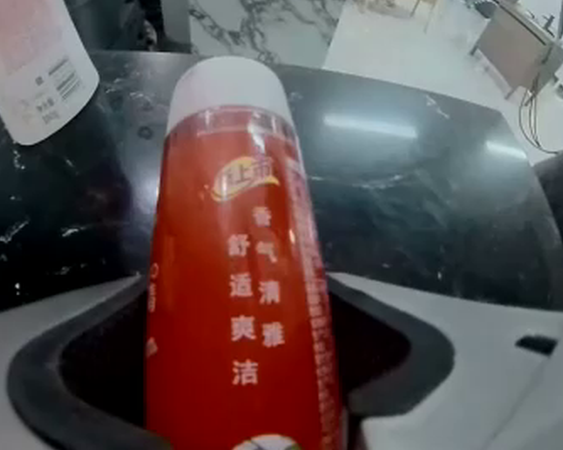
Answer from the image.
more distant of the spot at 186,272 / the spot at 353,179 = spot at 353,179
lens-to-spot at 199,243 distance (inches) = 3.1
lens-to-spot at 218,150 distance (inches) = 3.5
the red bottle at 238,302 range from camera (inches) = 2.9
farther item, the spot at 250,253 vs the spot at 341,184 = spot at 341,184
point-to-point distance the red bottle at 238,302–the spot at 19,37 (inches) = 6.3
